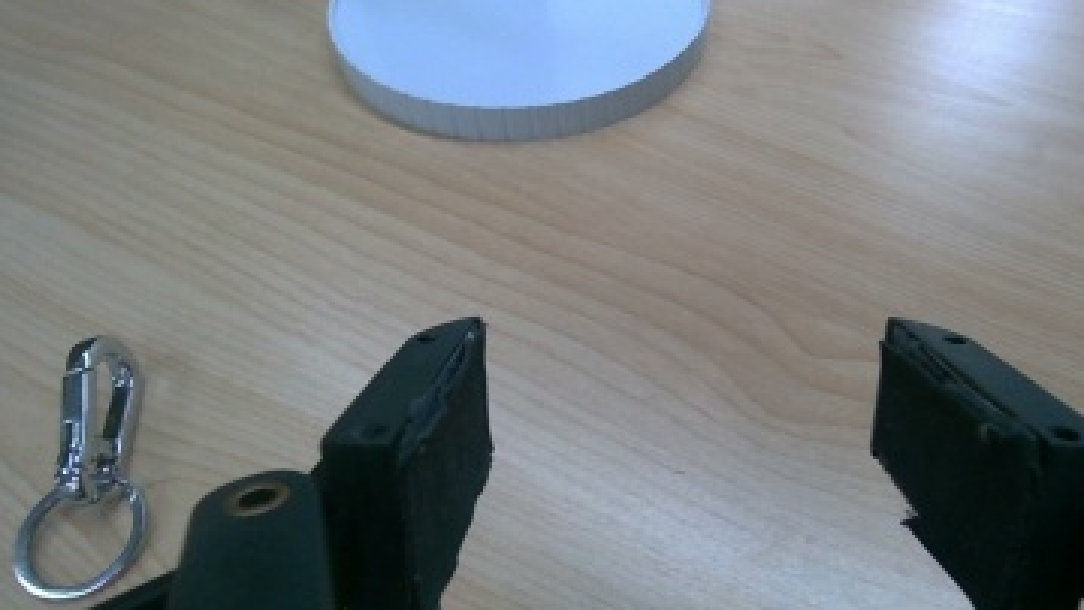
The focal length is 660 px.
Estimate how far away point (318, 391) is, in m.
0.191
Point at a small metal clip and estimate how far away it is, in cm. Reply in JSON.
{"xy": [98, 445], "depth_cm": 16.9}
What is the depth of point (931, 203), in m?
0.240
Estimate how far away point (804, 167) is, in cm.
25.0
